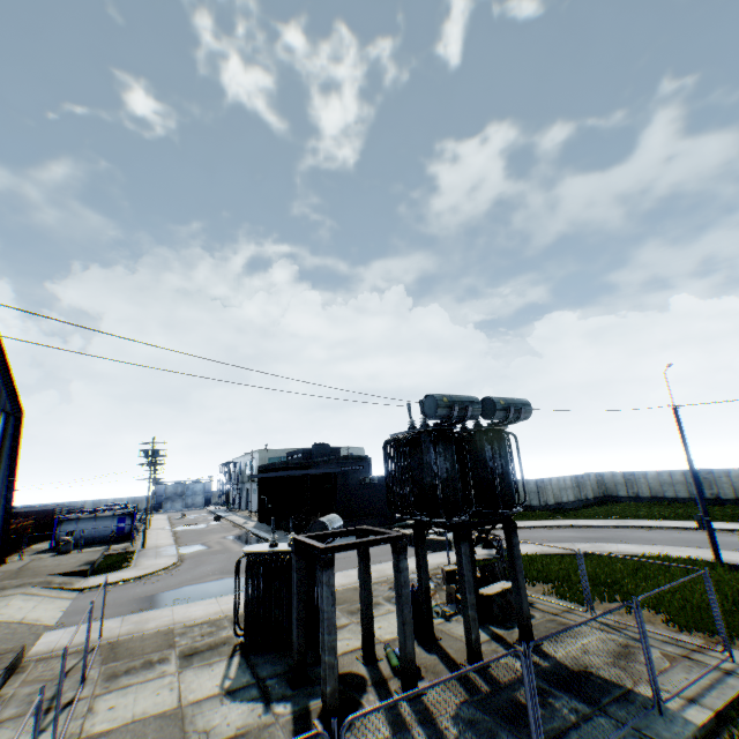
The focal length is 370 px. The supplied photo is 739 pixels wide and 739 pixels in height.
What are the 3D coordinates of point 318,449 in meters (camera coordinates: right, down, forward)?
(-6.31, 9.85, 45.34)

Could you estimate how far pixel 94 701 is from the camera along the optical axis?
9.75m

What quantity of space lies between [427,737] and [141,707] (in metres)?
7.25

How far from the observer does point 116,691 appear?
33.4 feet

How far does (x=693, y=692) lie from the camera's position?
8.53m

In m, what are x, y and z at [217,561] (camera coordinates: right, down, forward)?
(-10.99, 13.92, 26.75)

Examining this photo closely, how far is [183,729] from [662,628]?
14.1 metres

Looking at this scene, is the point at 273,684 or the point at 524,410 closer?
the point at 273,684

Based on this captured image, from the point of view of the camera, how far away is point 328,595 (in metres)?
8.80

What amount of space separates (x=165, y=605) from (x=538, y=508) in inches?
1424

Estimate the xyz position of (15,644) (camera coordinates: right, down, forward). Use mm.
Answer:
(-12856, 10003, 13422)

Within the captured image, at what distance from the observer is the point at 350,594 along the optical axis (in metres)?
17.0

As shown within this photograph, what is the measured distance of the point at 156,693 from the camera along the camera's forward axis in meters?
9.94

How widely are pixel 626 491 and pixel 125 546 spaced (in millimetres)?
54461

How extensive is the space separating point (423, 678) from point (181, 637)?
9122mm

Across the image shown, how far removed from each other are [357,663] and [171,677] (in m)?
5.40

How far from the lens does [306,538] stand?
1044 centimetres

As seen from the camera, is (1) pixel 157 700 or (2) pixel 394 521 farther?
(2) pixel 394 521

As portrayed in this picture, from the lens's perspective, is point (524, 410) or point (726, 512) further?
point (726, 512)

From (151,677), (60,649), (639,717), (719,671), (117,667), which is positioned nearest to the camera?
(639,717)

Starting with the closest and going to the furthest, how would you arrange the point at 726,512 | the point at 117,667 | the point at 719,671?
the point at 719,671, the point at 117,667, the point at 726,512

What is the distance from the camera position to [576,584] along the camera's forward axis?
16.0 meters

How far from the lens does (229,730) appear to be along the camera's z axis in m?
8.27
